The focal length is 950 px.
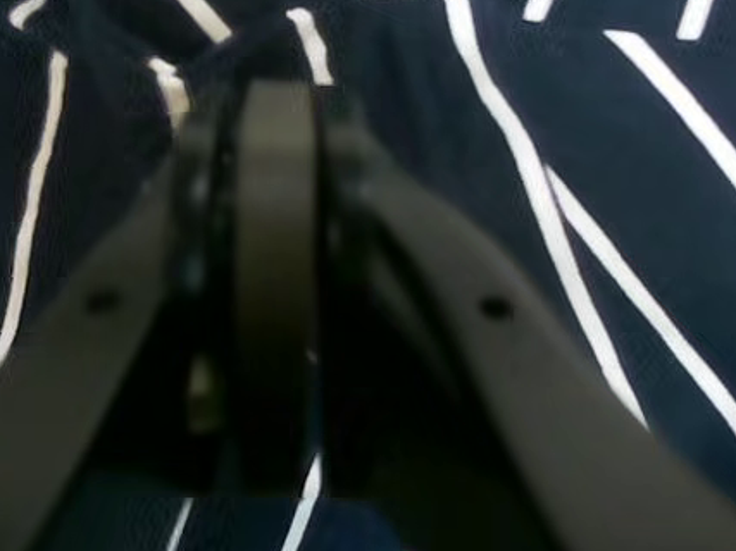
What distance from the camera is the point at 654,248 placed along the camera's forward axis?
166 mm

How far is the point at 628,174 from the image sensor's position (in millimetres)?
165

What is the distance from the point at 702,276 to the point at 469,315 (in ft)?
0.32

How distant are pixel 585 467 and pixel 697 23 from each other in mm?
120

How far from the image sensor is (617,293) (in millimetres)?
167

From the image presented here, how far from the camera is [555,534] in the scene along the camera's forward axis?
0.06 metres

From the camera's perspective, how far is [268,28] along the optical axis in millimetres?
163

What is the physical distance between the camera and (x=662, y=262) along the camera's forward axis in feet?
0.55

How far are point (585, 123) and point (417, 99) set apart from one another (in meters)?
0.03

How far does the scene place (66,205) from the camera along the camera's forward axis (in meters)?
0.20

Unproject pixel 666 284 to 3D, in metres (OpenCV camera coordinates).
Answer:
(0.051, 0.001, 0.167)

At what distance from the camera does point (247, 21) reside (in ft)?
0.54

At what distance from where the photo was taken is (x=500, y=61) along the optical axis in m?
0.16

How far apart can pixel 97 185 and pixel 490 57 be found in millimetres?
86

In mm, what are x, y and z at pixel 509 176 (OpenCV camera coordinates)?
(24, -17, 163)

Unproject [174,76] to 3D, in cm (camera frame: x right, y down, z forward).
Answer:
(-3.5, -3.6, 16.6)

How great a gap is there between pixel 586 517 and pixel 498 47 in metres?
0.11
